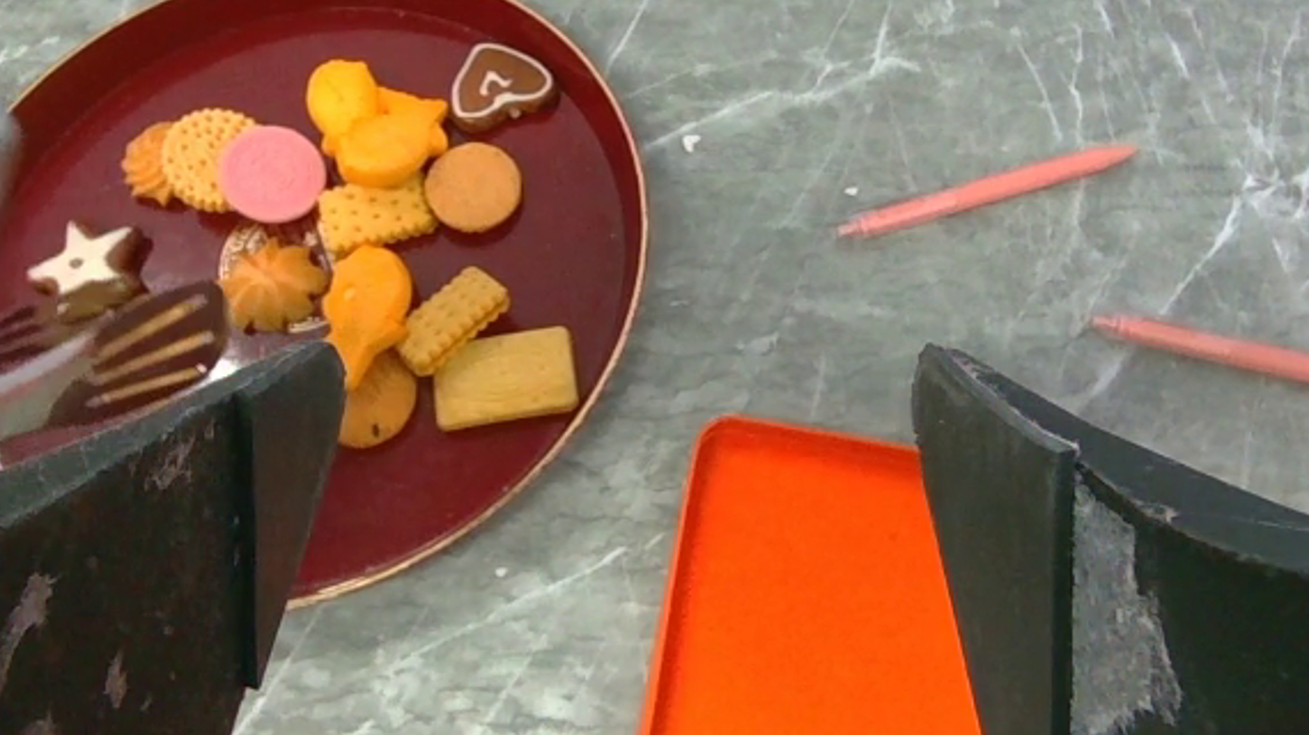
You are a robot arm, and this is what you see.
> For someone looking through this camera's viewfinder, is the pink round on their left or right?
left
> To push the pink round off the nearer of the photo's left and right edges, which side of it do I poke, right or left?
right
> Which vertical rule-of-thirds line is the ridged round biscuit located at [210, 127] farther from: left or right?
right
